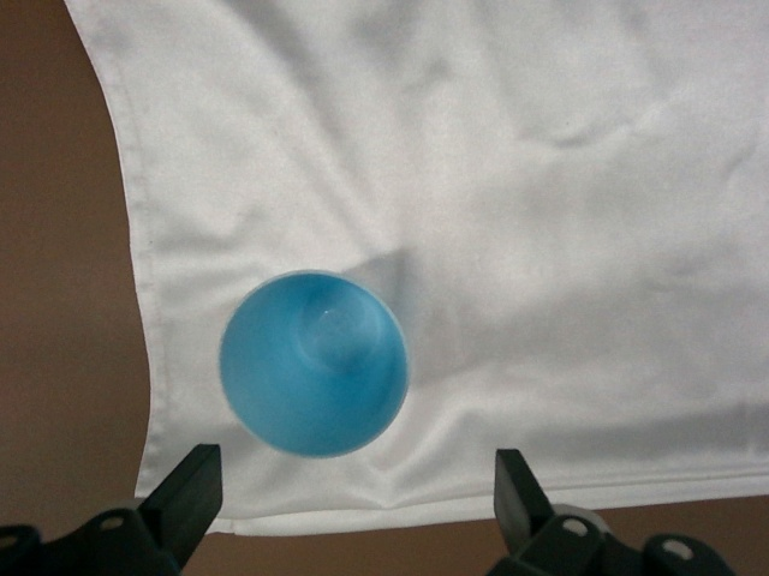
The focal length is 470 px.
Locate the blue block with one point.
I can't answer that: there isn't a blue block in the photo.
Left or right: where is the cup @ <315, 363> relative to the jaws? Reply in plain English.
For alignment with the cup @ <315, 363>, the direction of travel is left.
